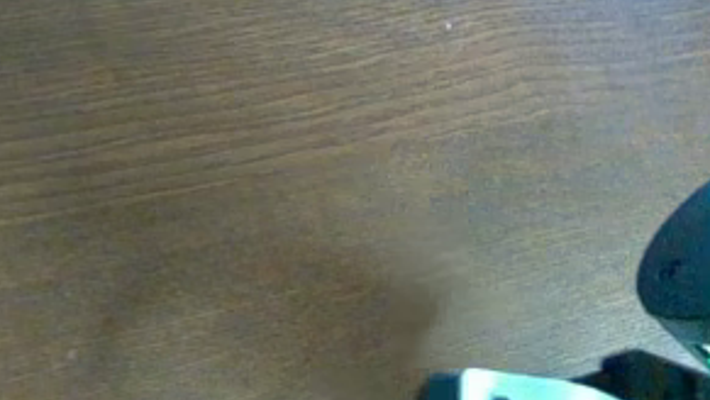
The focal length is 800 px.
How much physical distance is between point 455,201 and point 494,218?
21 mm

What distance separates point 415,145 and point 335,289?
0.077 metres

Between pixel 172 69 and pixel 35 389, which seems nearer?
pixel 35 389

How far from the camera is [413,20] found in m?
0.383

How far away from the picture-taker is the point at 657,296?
201 mm

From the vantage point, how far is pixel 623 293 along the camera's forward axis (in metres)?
0.402

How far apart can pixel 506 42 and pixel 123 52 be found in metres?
0.184

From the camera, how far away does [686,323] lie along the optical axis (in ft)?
0.613

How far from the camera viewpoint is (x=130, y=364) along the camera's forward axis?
1.058 ft

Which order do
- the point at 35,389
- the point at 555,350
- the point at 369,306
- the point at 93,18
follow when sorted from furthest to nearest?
1. the point at 555,350
2. the point at 369,306
3. the point at 93,18
4. the point at 35,389

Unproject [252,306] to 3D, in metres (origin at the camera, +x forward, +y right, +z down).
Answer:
(0.342, -0.045, 0.046)

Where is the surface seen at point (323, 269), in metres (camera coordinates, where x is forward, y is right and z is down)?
(0.355, -0.015, 0.031)

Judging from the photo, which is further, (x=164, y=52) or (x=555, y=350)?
(x=555, y=350)

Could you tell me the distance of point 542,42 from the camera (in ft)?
1.327

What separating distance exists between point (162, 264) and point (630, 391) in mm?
183

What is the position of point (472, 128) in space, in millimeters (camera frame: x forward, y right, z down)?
(387, 54, -34)

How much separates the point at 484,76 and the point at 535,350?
0.428 feet

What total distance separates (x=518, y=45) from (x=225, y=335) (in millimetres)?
199

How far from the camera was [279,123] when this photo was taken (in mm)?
356

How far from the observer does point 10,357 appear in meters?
0.307

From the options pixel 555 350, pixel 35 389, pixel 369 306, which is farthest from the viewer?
pixel 555 350

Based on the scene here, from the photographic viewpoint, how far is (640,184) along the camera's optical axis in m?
0.413

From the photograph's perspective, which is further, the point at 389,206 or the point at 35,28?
the point at 389,206
